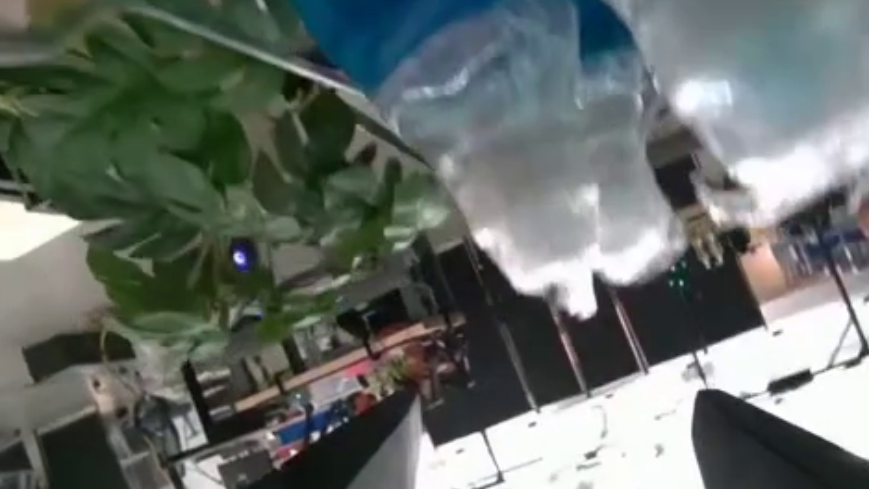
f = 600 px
If a scanner moves across this frame left to right, which of the blue soap bottles at (536, 143) or the green leafy plant at (202, 180) gets scanned earlier? Answer: the green leafy plant
Starting at the green leafy plant at (202, 180) in the picture, which horizontal direction leads away from the blue soap bottles at (536, 143), left or right? Answer: left
If the two were slid sideways, each keeping its distance from the camera, until they overlapped in the picture, which of the green leafy plant at (202, 180) or the blue soap bottles at (536, 143) would be on top? Answer: the blue soap bottles
